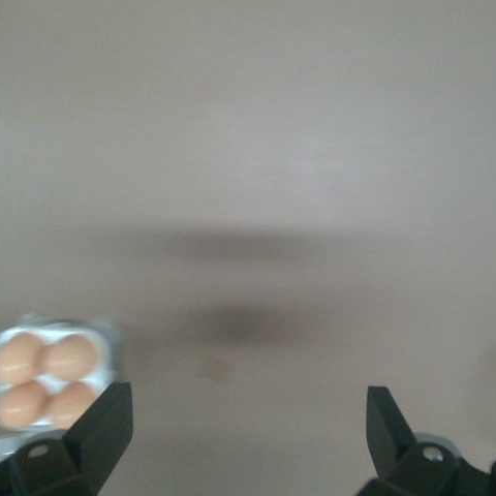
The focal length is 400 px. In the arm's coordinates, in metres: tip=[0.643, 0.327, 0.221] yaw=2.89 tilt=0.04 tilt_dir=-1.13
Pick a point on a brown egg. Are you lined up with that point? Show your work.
Brown egg: pixel (16, 361)
Spot straight below the gripper: (271, 289)
Error right in the image ≈ -0.222 m
Error up in the image ≈ -0.051 m
Image right, in the arm's axes = (cos(yaw), sin(yaw)) = (cos(2.89), sin(2.89)) = (-0.969, 0.249)
Image up, in the arm's axes = (-sin(yaw), cos(yaw)) = (-0.249, -0.969)
Move = error right × image right + error up × image up = -0.222 × (-0.969, 0.249) + (-0.051) × (-0.249, -0.969) = (0.228, -0.006) m
New position = tip + move = (0.643, 0.327) + (0.228, -0.006) = (0.871, 0.321) m
Distance to move = √(0.228² + (-0.006)²) = 0.228 m
Lined up (within 0.02 m)? 0.228 ≥ 0.02, so no
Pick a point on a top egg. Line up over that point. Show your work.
Top egg: pixel (71, 359)
Spot straight below the gripper: (271, 289)
Error right in the image ≈ -0.176 m
Error up in the image ≈ -0.053 m
Image right, in the arm's axes = (cos(yaw), sin(yaw)) = (cos(2.89), sin(2.89)) = (-0.969, 0.249)
Image up, in the arm's axes = (-sin(yaw), cos(yaw)) = (-0.249, -0.969)
Move = error right × image right + error up × image up = -0.176 × (-0.969, 0.249) + (-0.053) × (-0.249, -0.969) = (0.184, 0.008) m
New position = tip + move = (0.643, 0.327) + (0.184, 0.008) = (0.827, 0.335) m
Distance to move = √(0.184² + 0.008²) = 0.184 m
Already lined up (within 0.02 m)? 0.184 ≥ 0.02, so no
